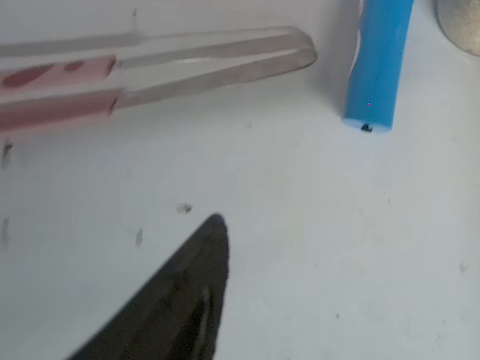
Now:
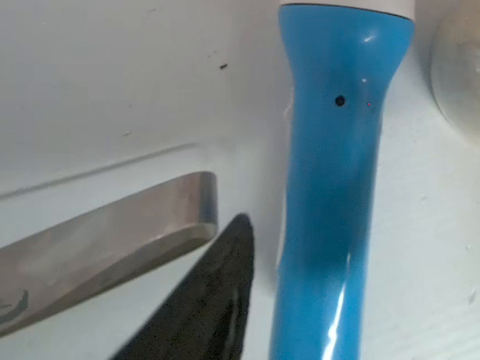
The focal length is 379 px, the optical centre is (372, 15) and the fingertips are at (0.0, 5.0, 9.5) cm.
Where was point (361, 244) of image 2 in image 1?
[397, 55]
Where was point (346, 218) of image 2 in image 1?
[392, 40]
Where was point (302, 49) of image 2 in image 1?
out of view
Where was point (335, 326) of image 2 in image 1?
[383, 89]
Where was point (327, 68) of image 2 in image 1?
out of view
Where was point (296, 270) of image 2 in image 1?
[364, 62]
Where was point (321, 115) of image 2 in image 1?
out of view
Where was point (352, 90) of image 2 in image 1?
out of view
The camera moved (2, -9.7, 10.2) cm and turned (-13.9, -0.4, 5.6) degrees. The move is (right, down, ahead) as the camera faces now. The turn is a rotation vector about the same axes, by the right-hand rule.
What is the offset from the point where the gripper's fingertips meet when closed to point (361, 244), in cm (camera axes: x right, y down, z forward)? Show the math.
Match in image 1: (397, 55)
Lens distortion: small
With the camera's turn undone = (397, 55) rotated by (13.9, 0.4, -5.6) degrees = (399, -40)
Parallax in y = -40 − 244 = -284 px
Pixels from centre = -40 − 15 = -55 px
Depth = (focal length × move down − pixels from centre × move ahead) / parallax = (379 × (-9.7) − (-55) × 10.2) / (-284) = (-3676.3 − (-561)) / (-284) = -3115.3 / (-284) = 11.0 cm
Right of the camera ≈ -0.3 cm
Down from the camera ≈ 6.2 cm
Offset = (right, down, depth) − fingertips = (-0.3, 6.2, 11.0) − (0.0, 5.0, 9.5) = (-0.3, 1.2, 1.5) cm
Between the fingers? maybe
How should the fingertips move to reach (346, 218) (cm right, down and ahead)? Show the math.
Match in image 1: (392, 40)
Lens distortion: small
With the camera's turn undone = (392, 40) rotated by (13.9, 0.4, -5.6) degrees = (393, -55)
Parallax in y = -55 − 218 = -273 px
Pixels from centre = -55 − 15 = -70 px
Depth = (focal length × move down − pixels from centre × move ahead) / parallax = (379 × (-9.7) − (-70) × 10.2) / (-273) = (-3676.3 − (-714)) / (-273) = -2962.3 / (-273) = 10.9 cm
Right of the camera ≈ -0.7 cm
Down from the camera ≈ 5.5 cm
Offset = (right, down, depth) − fingertips = (-0.7, 5.5, 10.9) − (0.0, 5.0, 9.5) = (-0.7, 0.5, 1.4) cm
Between the fingers? maybe
